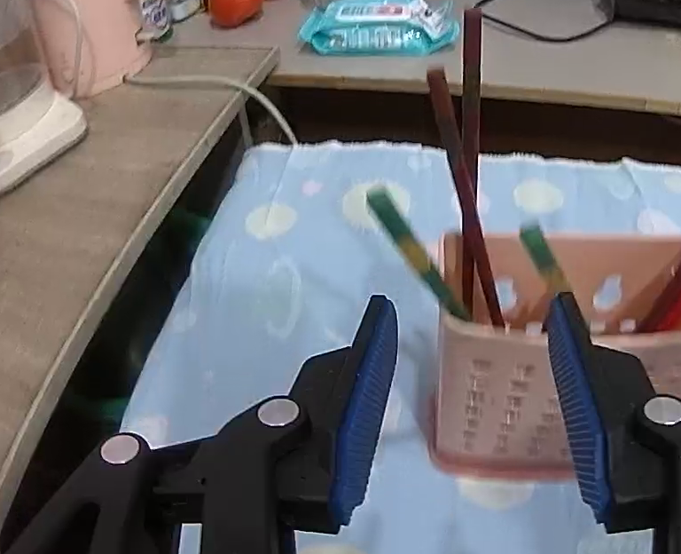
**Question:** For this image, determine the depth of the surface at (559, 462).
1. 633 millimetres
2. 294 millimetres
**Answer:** 2

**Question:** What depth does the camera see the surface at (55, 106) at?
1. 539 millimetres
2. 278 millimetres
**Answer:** 1

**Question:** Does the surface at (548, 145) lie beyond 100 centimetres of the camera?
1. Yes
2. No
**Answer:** 2

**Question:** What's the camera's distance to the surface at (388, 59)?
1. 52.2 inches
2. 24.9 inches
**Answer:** 2

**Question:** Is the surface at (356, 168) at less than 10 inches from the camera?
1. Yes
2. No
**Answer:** 2

